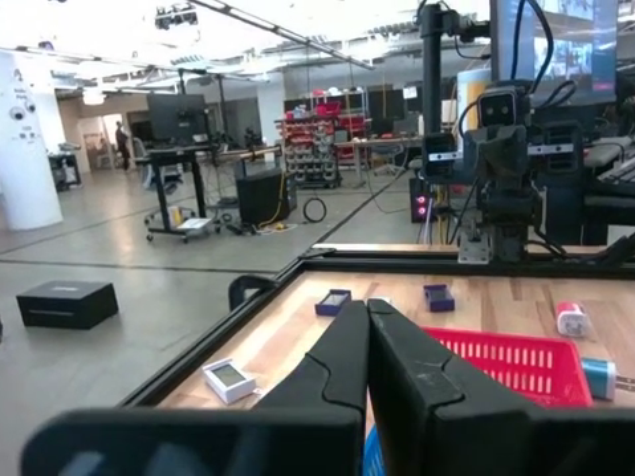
Prompt: Give the along-axis distance from the fingertip plane to the white charger block seen at column 231, row 382.
A. 19.7 in
B. 10.8 in
Response: B

Prompt: Tell me whether the hand should shift up or down, as the wrist camera sees it, to point at the white charger block seen at column 231, row 382.
A. up
B. down
Response: B

Prompt: Relative to my fingertips, how far to the side is the white charger block seen at column 231, row 382?
A. 4.4 in to the right
B. 4.4 in to the left
Response: B

